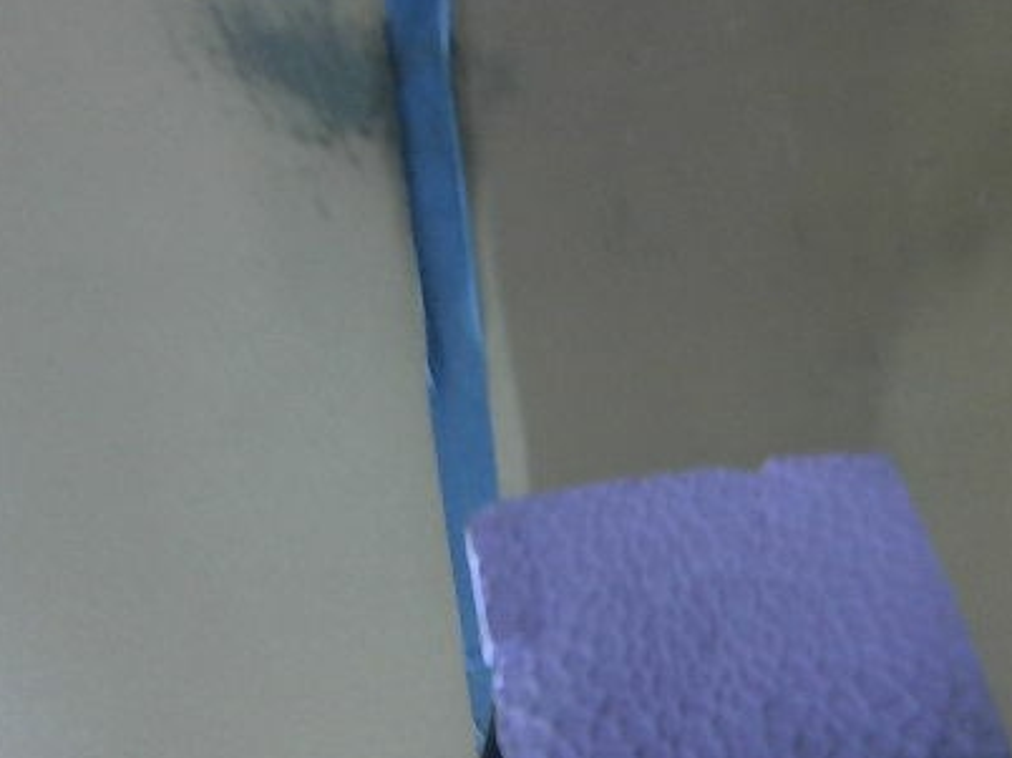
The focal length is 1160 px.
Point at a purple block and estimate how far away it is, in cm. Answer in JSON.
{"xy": [728, 648], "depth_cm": 13.0}
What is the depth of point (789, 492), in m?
0.150
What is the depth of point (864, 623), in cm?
13.2
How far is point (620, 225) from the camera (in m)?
0.187
